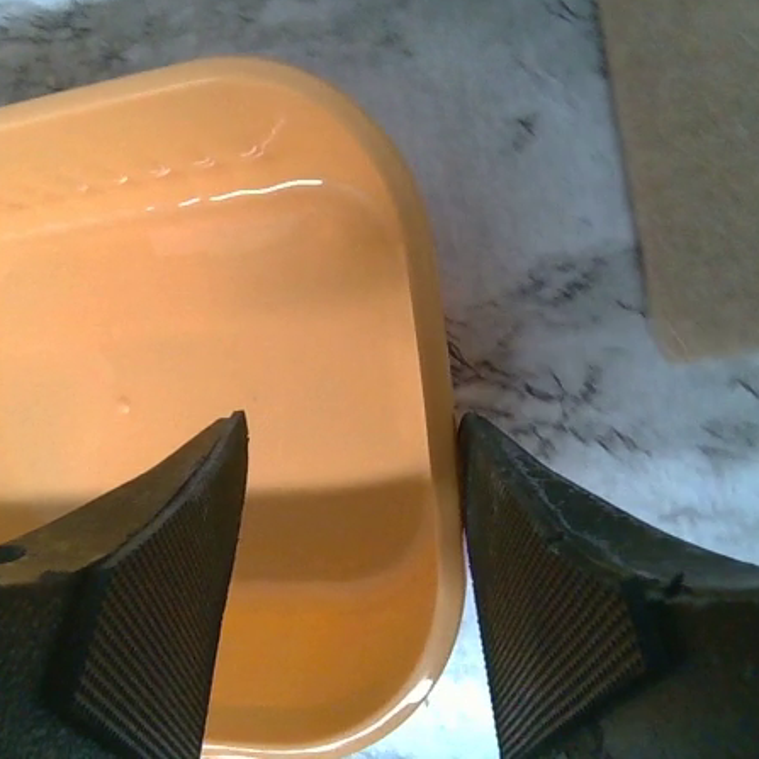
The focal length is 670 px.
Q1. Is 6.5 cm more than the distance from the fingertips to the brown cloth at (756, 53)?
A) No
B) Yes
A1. A

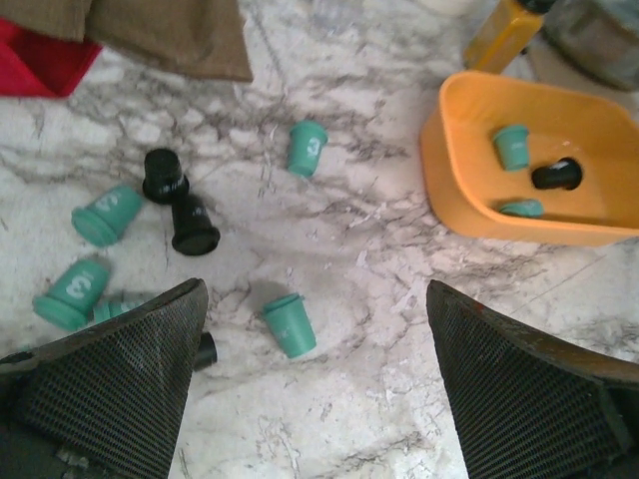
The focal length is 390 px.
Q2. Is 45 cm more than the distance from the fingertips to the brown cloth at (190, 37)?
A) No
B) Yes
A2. B

